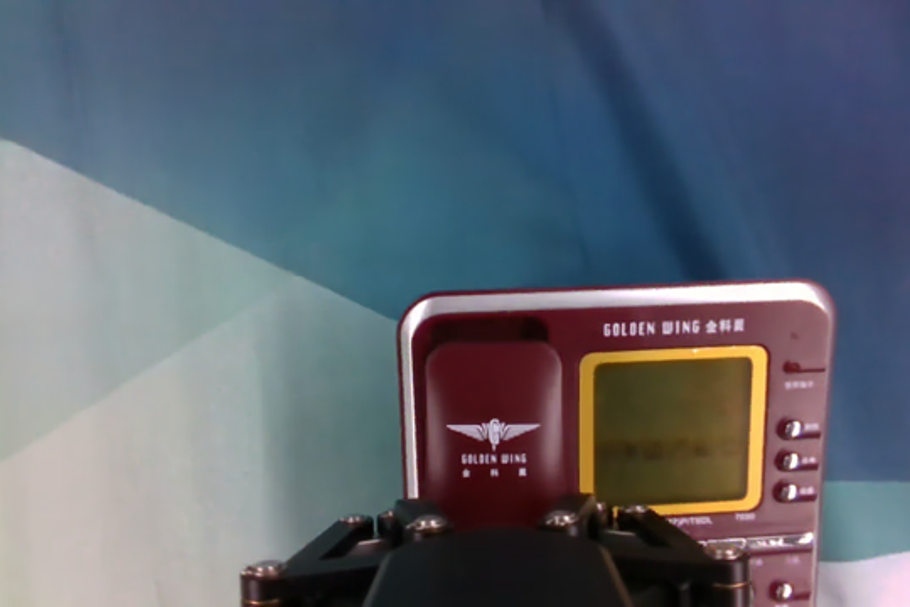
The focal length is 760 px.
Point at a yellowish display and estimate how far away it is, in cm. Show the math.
Position in the image: (671, 402)
Endpoints: (582, 430), (762, 430)
Size in the image = 762 - 582 = 180 px
Real size ~ 7.1 cm
Distance from the camera = focal length * real size / size in the image = 760 * 7.1 / 180 = 30.0 cm
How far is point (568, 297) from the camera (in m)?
0.285
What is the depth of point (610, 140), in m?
0.358
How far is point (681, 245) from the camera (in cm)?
36.0
